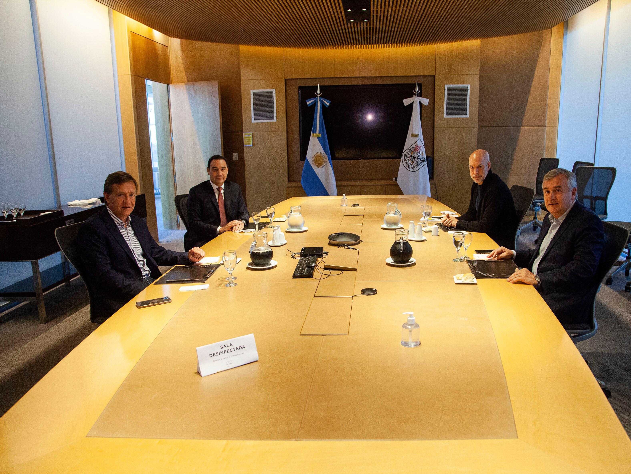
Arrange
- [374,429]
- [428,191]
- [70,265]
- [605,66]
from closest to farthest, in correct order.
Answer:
[374,429], [70,265], [605,66], [428,191]

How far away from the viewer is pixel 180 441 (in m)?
1.14

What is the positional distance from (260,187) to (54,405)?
21.6ft

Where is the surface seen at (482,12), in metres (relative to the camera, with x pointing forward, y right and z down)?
(5.66, 2.01, -2.69)

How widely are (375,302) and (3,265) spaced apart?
3989 mm

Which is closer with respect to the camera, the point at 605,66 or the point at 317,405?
the point at 317,405

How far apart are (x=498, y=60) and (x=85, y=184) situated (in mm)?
6291

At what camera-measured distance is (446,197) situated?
7699 mm

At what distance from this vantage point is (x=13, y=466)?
1082 mm

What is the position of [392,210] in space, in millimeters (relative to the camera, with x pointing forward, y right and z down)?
(3777, 616, -214)

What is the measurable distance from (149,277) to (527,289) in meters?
2.22

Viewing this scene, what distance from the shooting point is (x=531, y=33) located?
7355 millimetres

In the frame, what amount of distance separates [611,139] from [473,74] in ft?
7.52

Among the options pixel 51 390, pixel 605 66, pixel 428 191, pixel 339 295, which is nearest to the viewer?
pixel 51 390

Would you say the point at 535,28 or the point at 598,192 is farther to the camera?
the point at 535,28

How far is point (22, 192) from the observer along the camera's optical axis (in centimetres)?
468

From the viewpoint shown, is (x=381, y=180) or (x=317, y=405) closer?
(x=317, y=405)

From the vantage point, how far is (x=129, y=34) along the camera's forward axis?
636cm

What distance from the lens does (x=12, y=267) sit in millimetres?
4581

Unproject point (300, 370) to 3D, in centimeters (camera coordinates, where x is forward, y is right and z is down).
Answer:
(143, -5, 40)

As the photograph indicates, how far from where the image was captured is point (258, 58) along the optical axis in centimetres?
745

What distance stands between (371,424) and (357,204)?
389cm

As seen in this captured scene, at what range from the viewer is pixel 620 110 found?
223 inches
